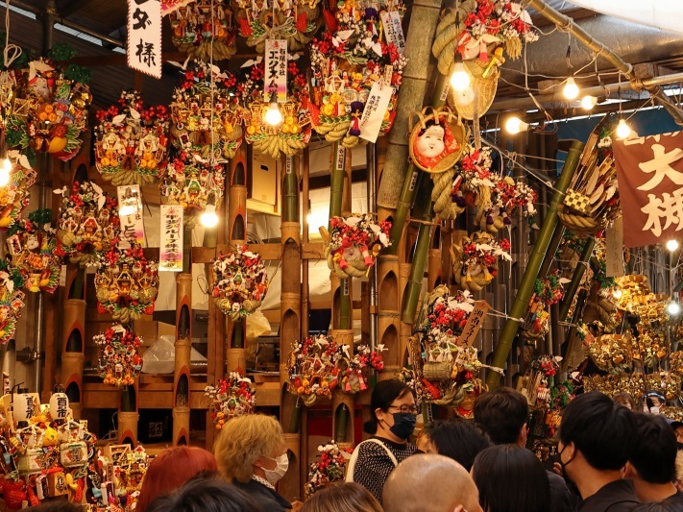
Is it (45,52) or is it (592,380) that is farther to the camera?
(592,380)

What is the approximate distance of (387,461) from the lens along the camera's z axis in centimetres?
420

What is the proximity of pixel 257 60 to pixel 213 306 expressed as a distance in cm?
206

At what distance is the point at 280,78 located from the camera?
683cm

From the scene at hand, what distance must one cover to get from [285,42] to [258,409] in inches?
123

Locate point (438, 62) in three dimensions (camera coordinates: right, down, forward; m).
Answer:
(0.76, -1.51, 6.99)

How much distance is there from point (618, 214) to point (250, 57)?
4025 mm

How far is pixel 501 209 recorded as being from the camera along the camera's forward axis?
7914 millimetres

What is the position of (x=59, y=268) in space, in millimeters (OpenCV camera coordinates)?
(-2240, 99, 7024)

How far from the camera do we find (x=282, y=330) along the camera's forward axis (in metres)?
7.24

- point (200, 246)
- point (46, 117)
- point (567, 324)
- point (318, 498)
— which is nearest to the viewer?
point (318, 498)

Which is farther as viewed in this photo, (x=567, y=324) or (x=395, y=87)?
(x=567, y=324)

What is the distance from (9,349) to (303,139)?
2805mm

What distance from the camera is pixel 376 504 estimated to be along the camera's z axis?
97.2 inches

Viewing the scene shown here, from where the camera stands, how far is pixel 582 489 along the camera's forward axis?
3227 mm

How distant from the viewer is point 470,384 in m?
7.06

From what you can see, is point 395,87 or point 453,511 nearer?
point 453,511

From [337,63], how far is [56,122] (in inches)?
86.9

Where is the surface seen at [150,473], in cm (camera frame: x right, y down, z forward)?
(-73, 83, 338)

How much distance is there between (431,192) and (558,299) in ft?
9.97

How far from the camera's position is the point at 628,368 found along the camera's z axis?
12.7 meters

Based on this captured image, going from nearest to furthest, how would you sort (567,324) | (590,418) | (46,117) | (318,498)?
(318,498) → (590,418) → (46,117) → (567,324)

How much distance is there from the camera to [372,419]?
14.9 ft
